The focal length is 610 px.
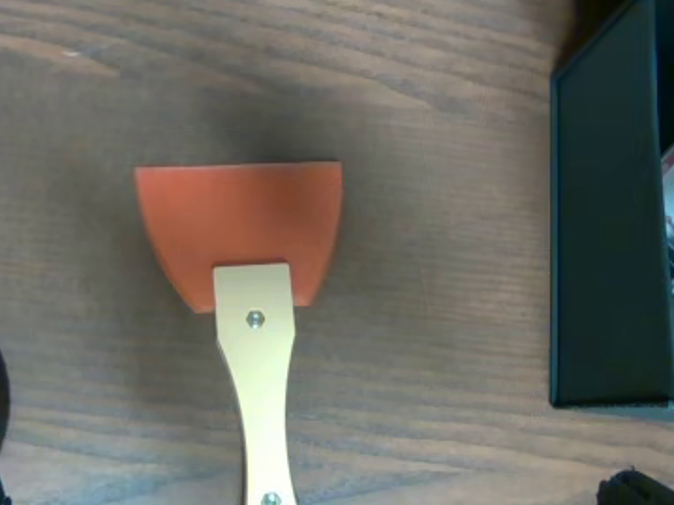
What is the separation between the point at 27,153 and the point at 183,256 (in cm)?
8.9

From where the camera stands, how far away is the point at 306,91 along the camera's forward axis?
31.4 cm

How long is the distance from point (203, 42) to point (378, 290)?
15.3cm

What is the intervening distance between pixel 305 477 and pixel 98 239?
14.1 centimetres

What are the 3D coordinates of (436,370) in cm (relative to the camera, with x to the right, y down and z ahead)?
(4.6, 5.6, 28.6)

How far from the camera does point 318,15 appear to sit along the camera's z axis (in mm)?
328

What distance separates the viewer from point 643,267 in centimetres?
24.5

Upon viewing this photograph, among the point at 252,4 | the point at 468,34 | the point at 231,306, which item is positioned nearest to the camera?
the point at 231,306

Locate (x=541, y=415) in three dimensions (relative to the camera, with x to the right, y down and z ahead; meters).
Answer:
(0.097, 0.078, 0.290)

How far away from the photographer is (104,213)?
276 millimetres

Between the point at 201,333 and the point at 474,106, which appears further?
the point at 474,106

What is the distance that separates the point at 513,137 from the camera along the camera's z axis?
0.330 metres

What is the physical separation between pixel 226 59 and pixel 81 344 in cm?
15.7

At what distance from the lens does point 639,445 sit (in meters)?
0.296

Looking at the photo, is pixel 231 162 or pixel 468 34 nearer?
pixel 231 162

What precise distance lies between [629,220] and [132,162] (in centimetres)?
22.1

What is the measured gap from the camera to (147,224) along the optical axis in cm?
27.1

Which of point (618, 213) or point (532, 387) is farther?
point (532, 387)

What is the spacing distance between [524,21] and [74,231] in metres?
0.267

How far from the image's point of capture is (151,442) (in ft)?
0.828

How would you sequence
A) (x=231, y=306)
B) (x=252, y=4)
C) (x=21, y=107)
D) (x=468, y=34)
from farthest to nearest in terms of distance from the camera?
(x=468, y=34), (x=252, y=4), (x=21, y=107), (x=231, y=306)

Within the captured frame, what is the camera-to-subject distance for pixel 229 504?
0.252 metres

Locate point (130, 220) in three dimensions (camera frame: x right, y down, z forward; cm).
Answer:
(-9.5, -1.5, 27.7)
